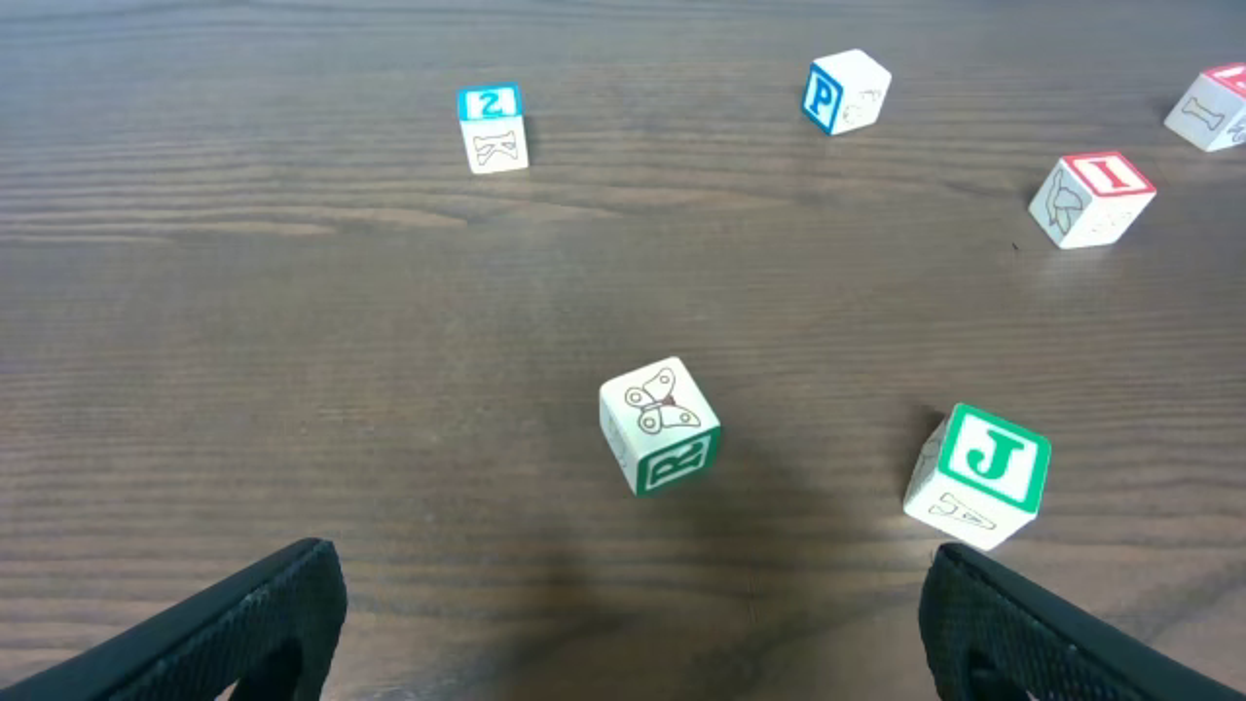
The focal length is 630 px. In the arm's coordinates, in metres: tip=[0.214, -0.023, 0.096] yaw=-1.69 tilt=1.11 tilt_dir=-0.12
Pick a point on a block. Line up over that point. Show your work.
Block: at (659, 421)
Going straight down, the gripper lands at: (620, 698)
Error right in the picture ≈ 0.011 m
Error up in the picture ≈ 0.073 m
Picture right, in the arm's axes = (cos(yaw), sin(yaw)) = (cos(-1.69), sin(-1.69)) = (-0.119, -0.993)
Picture up, in the arm's axes = (-sin(yaw), cos(yaw)) = (0.993, -0.119)
Move = error right × picture right + error up × picture up = 0.011 × (-0.119, -0.993) + 0.073 × (0.993, -0.119) = (0.071, -0.020) m
Target = tip + move = (0.214, -0.023) + (0.071, -0.020) = (0.285, -0.043) m
Distance to move = √(0.071² + (-0.020)²) = 0.074 m
Lined up before moving (within 0.02 m)? 0.074 ≥ 0.02, so no
